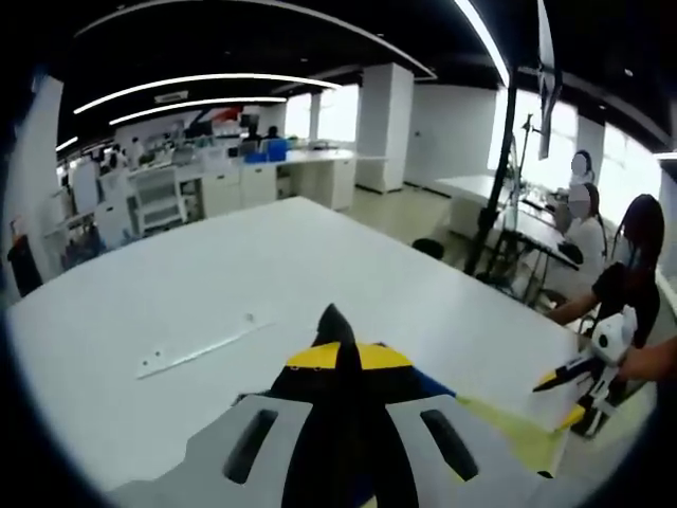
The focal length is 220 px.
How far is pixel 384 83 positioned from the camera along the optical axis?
3201 mm

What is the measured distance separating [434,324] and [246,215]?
728mm

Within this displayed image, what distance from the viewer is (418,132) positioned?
4191 millimetres

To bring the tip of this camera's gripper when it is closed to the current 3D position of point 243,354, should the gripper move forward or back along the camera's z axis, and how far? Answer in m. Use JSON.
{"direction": "forward", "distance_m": 0.176}

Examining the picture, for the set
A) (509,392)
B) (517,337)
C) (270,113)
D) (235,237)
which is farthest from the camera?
(270,113)

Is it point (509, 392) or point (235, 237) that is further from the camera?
point (235, 237)

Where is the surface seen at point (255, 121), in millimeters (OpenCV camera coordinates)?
(-2066, -2878, 4140)

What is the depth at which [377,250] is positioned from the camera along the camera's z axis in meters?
0.621

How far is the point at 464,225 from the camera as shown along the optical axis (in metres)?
2.507

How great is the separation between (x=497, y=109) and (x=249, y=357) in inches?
189.47

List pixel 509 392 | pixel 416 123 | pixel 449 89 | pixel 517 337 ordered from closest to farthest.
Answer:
pixel 509 392 < pixel 517 337 < pixel 449 89 < pixel 416 123

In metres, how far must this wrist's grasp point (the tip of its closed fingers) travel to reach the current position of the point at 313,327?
0.264

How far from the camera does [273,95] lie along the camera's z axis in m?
5.308

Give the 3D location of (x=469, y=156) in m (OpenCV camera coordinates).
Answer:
(2.360, -1.817, 3.639)

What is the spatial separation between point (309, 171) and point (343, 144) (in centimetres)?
220.3

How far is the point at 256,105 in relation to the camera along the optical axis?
5328mm

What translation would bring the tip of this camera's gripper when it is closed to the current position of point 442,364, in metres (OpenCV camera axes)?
(0.156, 0.135, 0.182)

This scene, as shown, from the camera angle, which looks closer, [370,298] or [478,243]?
[370,298]

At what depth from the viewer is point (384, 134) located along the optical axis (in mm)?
3635

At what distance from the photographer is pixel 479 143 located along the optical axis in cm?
340.6

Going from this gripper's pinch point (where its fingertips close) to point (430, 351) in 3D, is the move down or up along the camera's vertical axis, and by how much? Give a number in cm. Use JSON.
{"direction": "down", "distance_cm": 12.0}

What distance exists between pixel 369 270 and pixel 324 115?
582.0cm

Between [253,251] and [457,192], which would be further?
[457,192]

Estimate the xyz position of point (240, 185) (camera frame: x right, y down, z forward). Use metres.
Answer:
(-1.046, -0.625, 1.961)

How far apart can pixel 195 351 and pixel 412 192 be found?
4678mm

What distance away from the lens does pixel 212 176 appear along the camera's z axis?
172.0 centimetres

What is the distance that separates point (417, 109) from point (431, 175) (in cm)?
149.9
